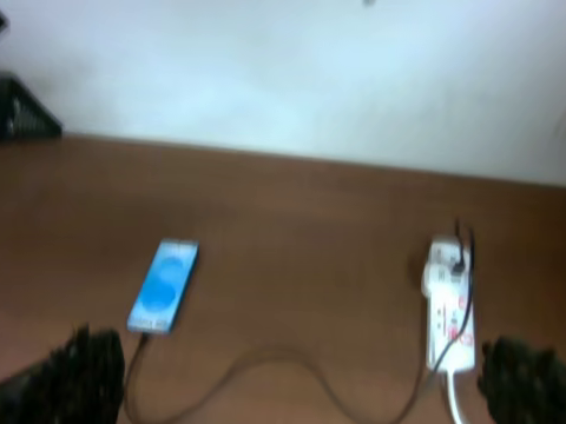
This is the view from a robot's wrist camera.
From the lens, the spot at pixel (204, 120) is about 0.808 m away.
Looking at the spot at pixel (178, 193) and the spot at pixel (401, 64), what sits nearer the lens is the spot at pixel (401, 64).
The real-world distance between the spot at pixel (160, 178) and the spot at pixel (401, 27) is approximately 0.535 m.
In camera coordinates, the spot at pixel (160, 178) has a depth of 0.805 m.
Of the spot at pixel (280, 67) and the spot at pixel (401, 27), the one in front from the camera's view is the spot at pixel (401, 27).
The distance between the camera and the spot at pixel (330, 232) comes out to 0.693 m.
